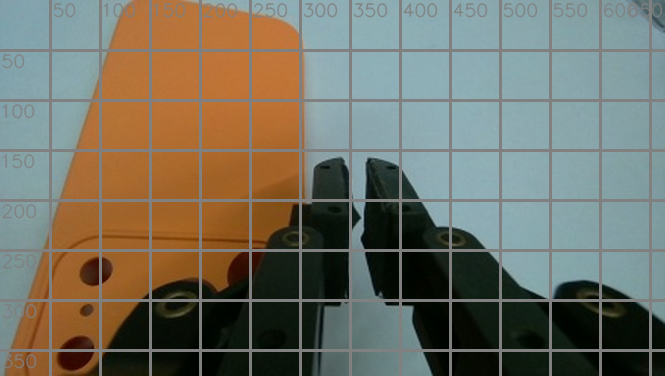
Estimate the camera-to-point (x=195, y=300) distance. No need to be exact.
~6 centimetres

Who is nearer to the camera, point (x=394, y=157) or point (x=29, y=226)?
point (x=29, y=226)

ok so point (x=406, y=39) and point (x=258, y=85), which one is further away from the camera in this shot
point (x=406, y=39)

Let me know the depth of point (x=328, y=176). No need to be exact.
~9 centimetres

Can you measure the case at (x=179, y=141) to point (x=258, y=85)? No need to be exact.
~4 centimetres

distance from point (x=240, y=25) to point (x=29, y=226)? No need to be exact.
~11 centimetres

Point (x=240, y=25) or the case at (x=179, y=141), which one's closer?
the case at (x=179, y=141)

